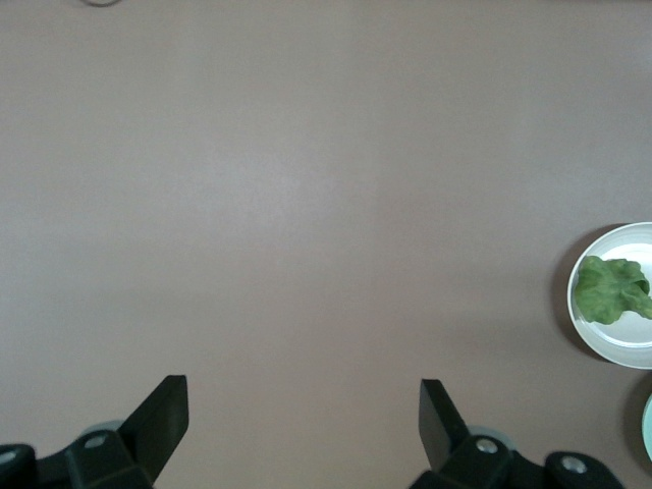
- lettuce pixel: (608, 290)
